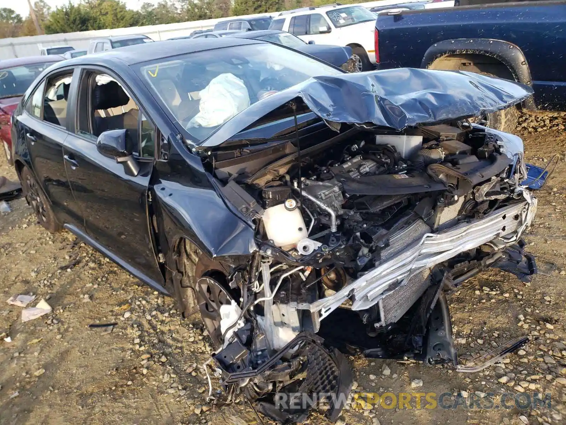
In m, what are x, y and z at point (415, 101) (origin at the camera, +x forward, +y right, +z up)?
(2.43, 0.70, 0.59)

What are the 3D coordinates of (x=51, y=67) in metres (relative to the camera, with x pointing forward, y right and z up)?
(4.16, -2.11, 1.32)

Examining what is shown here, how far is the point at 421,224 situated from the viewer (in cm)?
259

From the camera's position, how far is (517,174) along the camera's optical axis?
3002 millimetres

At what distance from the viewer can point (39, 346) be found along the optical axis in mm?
3428

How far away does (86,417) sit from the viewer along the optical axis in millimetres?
2701

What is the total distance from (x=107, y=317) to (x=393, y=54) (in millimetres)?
4371

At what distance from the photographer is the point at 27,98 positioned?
453 centimetres

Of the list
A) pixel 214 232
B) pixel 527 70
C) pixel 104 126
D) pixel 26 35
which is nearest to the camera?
pixel 214 232

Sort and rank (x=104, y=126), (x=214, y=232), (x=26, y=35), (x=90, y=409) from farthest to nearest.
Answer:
(x=26, y=35), (x=104, y=126), (x=90, y=409), (x=214, y=232)

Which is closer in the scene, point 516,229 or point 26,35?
point 516,229

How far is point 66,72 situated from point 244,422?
122 inches

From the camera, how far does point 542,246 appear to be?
12.2 feet

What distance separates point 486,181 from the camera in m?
2.73

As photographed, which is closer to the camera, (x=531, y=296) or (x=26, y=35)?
(x=531, y=296)

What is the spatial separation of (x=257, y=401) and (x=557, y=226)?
3078 millimetres

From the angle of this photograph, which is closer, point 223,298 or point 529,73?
point 223,298

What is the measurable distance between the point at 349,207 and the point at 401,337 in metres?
0.82

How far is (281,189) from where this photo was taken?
93.0 inches

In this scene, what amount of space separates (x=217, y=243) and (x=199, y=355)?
114 cm

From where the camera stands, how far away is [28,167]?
458cm

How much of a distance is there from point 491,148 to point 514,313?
3.63 ft

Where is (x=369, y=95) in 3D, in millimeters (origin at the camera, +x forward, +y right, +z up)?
(2365, 447, 603)
